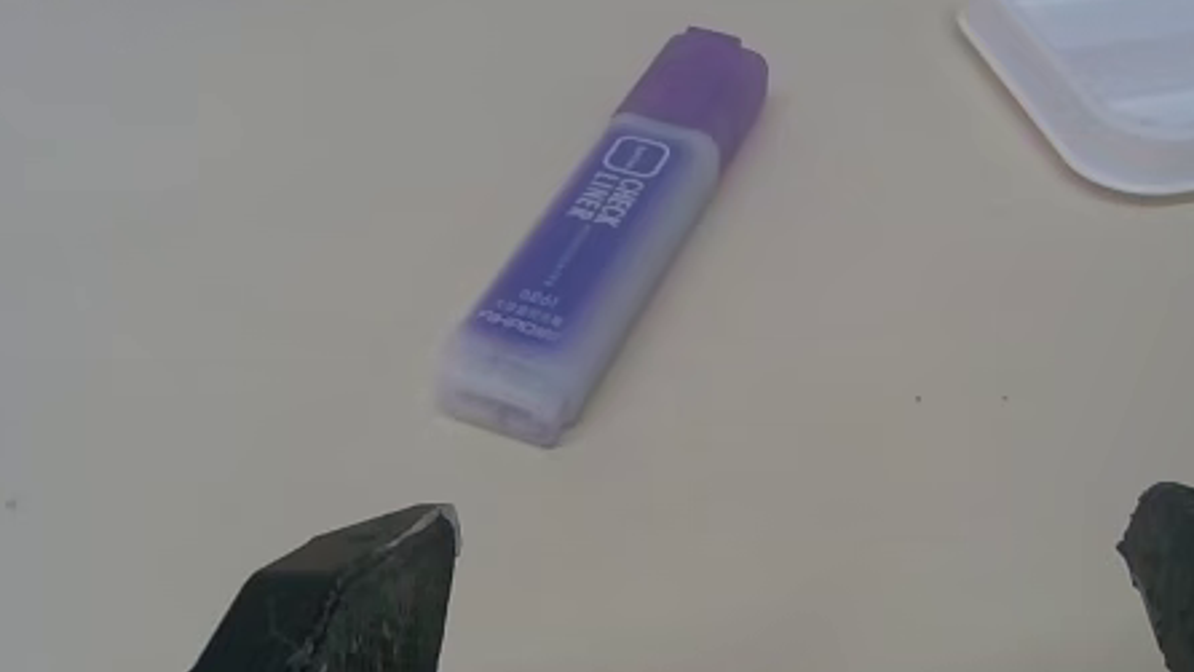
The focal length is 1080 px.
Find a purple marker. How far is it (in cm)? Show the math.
Location: (547, 325)
Edges: (554, 202), (664, 269)
Span in the image = √((664 − 554)² + (269 − 202)²) = 129 px
Actual span ≈ 2.5 cm
Distance = focal length × actual span ÷ span in the image = 1080 × 2.5 ÷ 129 = 20.9 cm
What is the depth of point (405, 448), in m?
0.192
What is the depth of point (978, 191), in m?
0.242
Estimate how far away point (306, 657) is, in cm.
6.9
